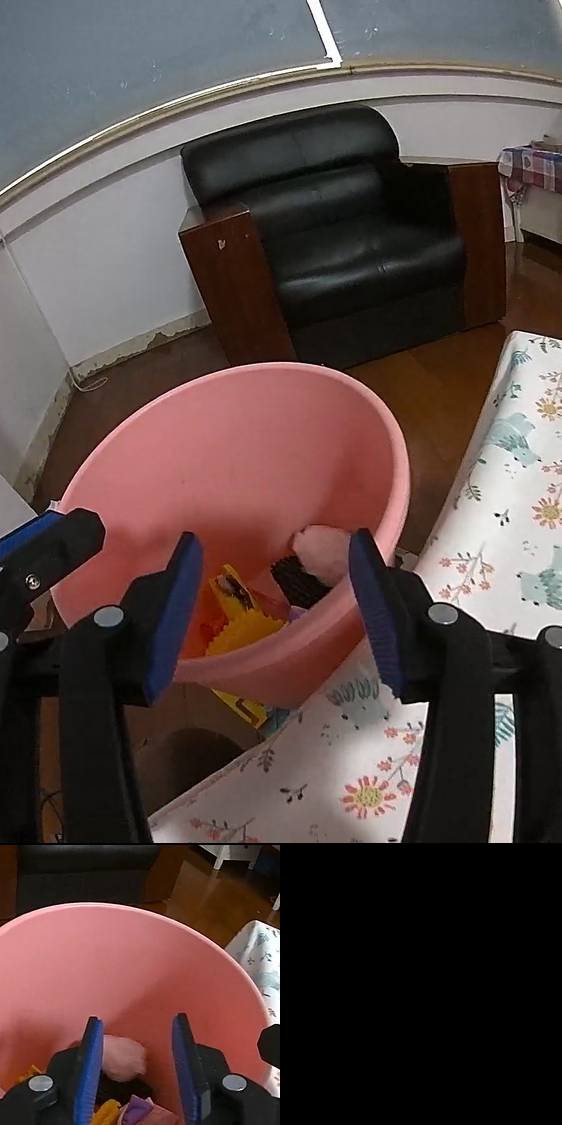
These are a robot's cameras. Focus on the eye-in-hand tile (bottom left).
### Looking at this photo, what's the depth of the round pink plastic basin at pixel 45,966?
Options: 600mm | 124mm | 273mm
273mm

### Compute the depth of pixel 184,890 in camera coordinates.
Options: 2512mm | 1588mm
1588mm

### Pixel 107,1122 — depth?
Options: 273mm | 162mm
273mm

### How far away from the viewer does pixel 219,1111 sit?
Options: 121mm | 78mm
78mm

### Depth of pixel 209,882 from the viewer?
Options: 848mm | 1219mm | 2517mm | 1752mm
1752mm

